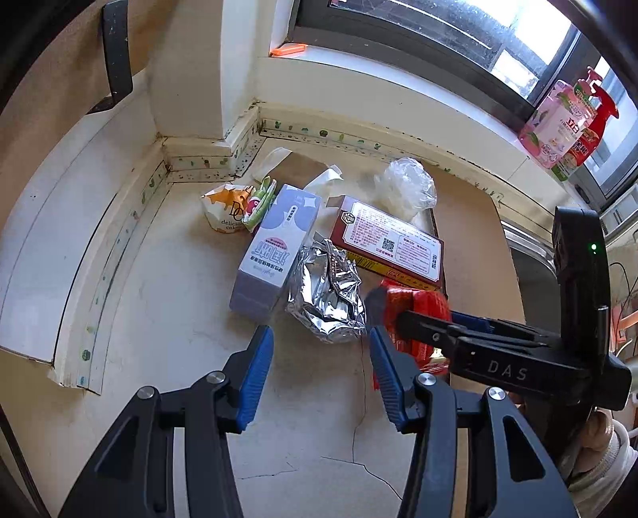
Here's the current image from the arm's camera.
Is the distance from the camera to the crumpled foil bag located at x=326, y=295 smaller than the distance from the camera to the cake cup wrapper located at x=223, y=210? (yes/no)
Yes.
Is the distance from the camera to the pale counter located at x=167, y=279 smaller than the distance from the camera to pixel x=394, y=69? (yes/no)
Yes.
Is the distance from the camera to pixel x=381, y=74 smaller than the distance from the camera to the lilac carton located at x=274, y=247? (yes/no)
No.
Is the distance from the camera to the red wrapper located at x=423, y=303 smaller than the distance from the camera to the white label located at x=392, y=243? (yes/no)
Yes.
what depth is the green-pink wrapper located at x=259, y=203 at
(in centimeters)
Depth: 19.3 cm.
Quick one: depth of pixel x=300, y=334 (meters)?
Around 0.195 m.
